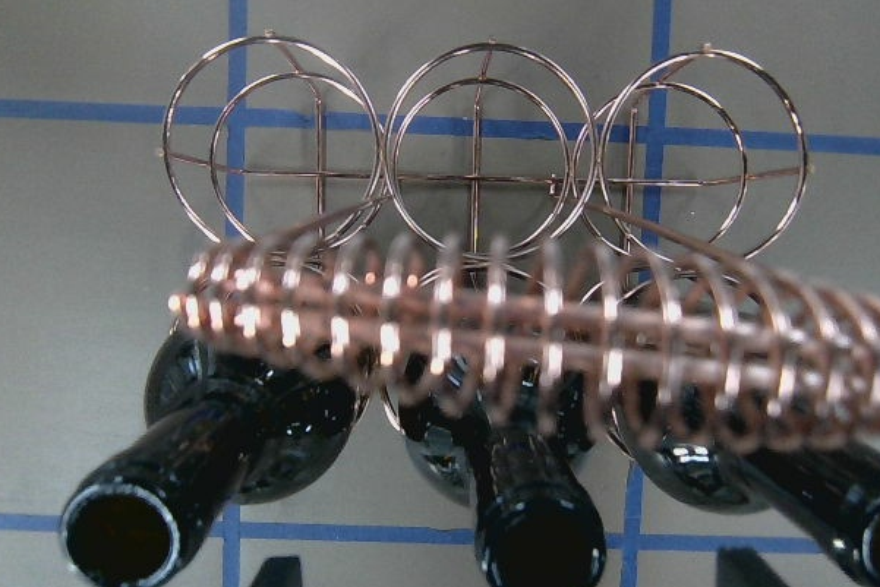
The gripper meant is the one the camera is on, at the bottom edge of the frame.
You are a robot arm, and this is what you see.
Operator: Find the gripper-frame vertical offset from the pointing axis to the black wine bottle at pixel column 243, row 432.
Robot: 26 mm up
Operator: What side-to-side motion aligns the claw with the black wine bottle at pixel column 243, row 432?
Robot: 68 mm left
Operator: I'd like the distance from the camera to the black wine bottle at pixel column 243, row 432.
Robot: 179 mm
